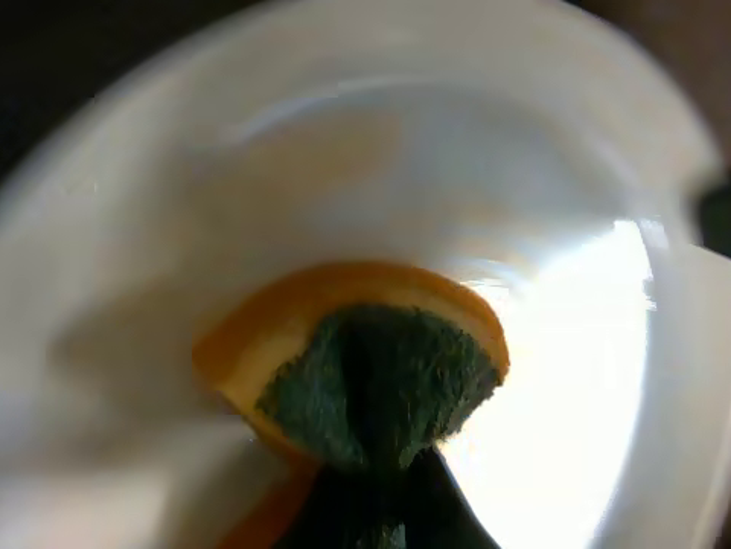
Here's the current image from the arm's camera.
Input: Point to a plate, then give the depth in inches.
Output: (509, 168), 4 inches
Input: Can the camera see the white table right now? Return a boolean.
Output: False
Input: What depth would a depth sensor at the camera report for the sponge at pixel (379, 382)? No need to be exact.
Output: 4 inches
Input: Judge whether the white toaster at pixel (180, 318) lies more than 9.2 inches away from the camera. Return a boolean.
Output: White toaster not visible
